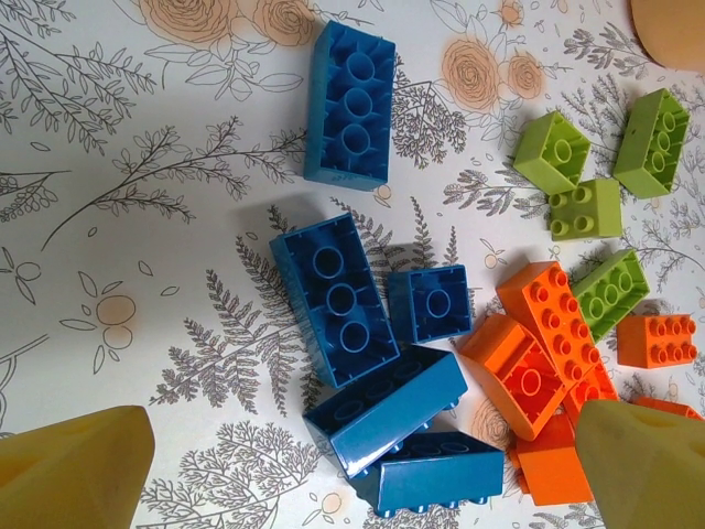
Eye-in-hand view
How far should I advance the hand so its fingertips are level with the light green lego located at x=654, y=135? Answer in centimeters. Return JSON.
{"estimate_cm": 21.6}
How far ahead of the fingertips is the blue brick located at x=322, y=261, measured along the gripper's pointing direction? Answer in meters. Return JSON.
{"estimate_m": 0.091}
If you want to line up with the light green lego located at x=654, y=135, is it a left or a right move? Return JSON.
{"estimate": "right"}
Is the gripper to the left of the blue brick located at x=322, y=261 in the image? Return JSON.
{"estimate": false}
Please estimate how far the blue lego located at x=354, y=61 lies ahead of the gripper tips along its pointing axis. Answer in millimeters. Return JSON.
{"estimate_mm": 134}
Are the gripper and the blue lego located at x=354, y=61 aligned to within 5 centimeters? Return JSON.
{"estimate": false}
